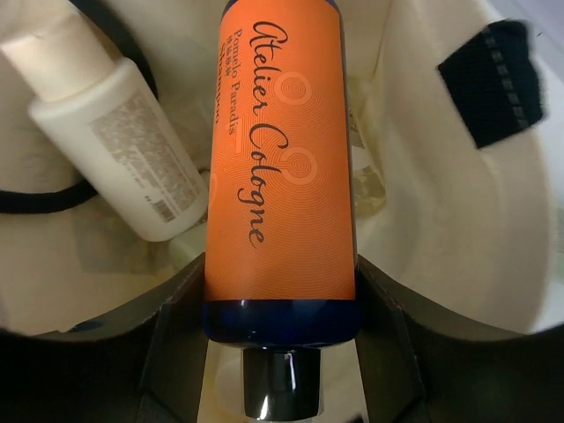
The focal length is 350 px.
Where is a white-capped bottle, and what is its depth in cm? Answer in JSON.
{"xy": [97, 107], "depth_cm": 19.7}
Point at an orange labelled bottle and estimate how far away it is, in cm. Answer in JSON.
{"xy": [280, 255], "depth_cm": 10.4}
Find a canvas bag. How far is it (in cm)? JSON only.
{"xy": [461, 231], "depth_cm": 18.1}
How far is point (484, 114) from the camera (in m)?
0.142
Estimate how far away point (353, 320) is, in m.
0.108
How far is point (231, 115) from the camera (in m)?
0.121
